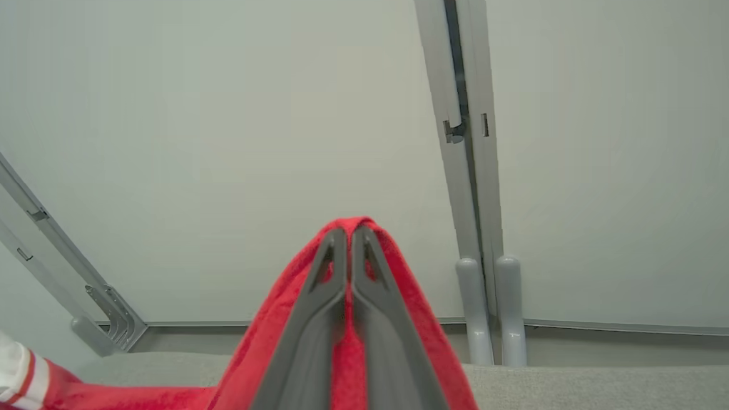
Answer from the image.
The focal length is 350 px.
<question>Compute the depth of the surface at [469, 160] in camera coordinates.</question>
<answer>57.4cm.</answer>
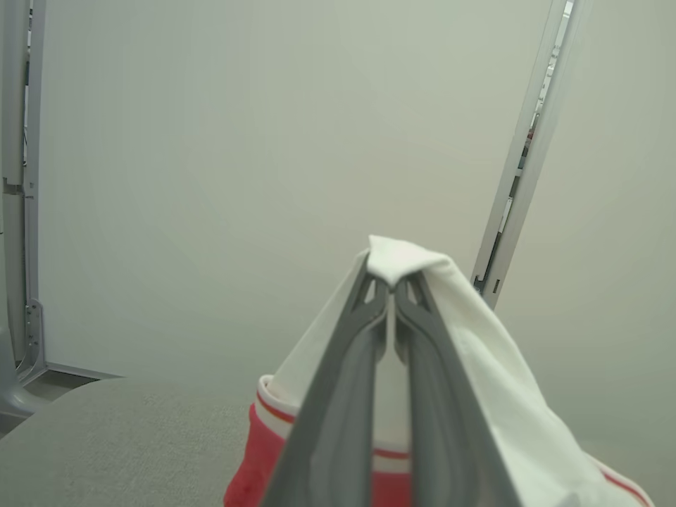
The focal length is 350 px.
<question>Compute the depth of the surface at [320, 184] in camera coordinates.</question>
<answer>74.7cm.</answer>
